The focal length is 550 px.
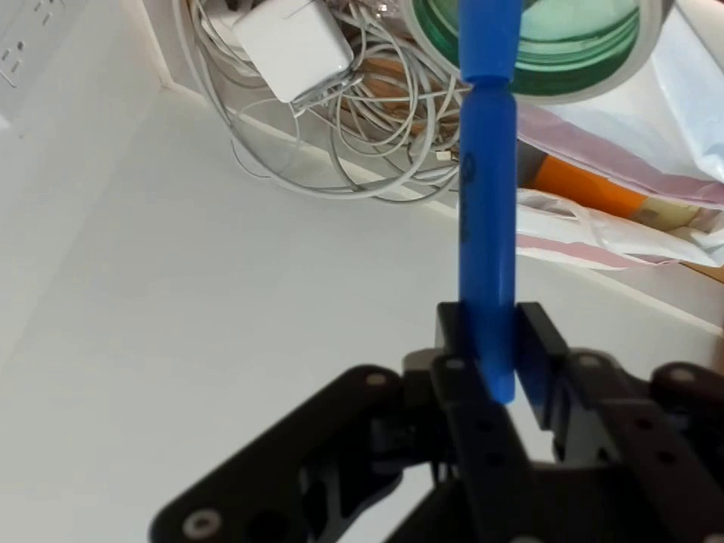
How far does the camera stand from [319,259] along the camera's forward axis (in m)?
0.56

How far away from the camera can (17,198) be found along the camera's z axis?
448 millimetres

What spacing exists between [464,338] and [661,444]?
0.06m

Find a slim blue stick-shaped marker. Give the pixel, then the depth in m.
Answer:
(486, 204), 0.155 m

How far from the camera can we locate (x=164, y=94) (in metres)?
0.58

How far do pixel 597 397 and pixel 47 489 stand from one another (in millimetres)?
542

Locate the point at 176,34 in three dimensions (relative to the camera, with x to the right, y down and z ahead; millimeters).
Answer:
(-171, -220, 524)

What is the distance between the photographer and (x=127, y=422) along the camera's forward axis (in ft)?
1.69

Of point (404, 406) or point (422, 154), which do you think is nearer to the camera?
point (404, 406)

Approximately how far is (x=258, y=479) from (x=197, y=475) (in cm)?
46.6

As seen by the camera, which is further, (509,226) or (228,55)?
(228,55)

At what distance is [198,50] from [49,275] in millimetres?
250

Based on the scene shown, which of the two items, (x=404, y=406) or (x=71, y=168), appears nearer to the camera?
(x=404, y=406)

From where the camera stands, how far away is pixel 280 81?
1.498ft

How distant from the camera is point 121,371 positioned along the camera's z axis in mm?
523

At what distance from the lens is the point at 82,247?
54.3 cm

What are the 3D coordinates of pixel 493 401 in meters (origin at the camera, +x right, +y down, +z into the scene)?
(0.025, 0.024, 0.102)

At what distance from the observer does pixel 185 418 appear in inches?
20.35
